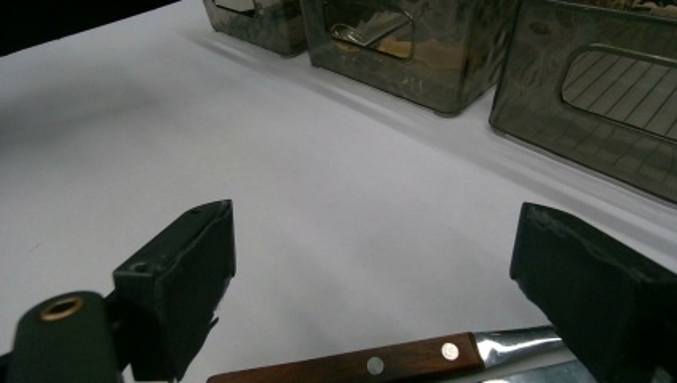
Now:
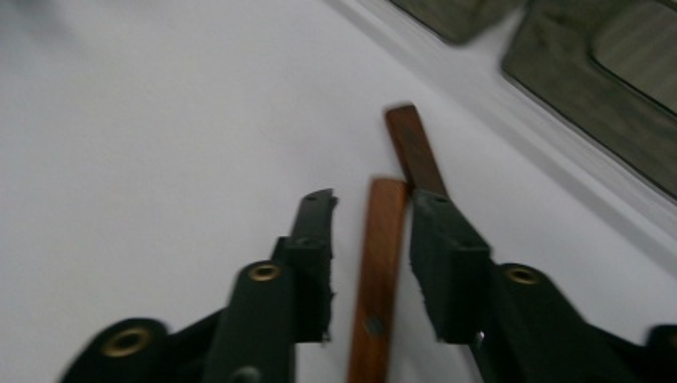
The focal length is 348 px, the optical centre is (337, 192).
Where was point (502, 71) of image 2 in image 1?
[493, 129]
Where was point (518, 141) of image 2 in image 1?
[524, 180]
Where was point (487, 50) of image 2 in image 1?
[477, 116]
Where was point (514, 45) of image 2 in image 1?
[500, 106]
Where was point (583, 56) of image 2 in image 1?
[559, 103]
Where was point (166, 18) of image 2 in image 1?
[204, 128]
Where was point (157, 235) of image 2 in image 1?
hidden
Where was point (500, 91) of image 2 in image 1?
[497, 145]
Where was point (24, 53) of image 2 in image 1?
[86, 168]
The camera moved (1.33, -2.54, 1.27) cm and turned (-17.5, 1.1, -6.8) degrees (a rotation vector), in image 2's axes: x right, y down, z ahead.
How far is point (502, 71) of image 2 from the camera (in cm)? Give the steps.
Same point in image 1: (493, 129)
Lens distortion: small
Without the rotation = (493, 129) rotated by (17.5, -1.1, 6.8) degrees = (514, 32)
Shift in y = 32 - 71 = -39 px
Pixels from centre = 32 - 192 = -160 px
Depth = (focal length * move down - pixels from centre * move ahead) / shift = (348 * (-2.54) - (-160) * 1.27) / (-39) = (-883.92 - (-203.2)) / (-39) = -680.72 / (-39) = 17.5 cm
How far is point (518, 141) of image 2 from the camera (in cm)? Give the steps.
Same point in image 1: (524, 180)
Lens distortion: small
Without the rotation = (524, 180) rotated by (17.5, -1.1, 6.8) degrees = (531, 93)
Shift in y = 93 - 141 = -48 px
Pixels from centre = 93 - 192 = -99 px
Depth = (focal length * move down - pixels from centre * move ahead) / shift = (348 * (-2.54) - (-99) * 1.27) / (-48) = (-883.92 - (-125.73)) / (-48) = -758.19 / (-48) = 15.8 cm
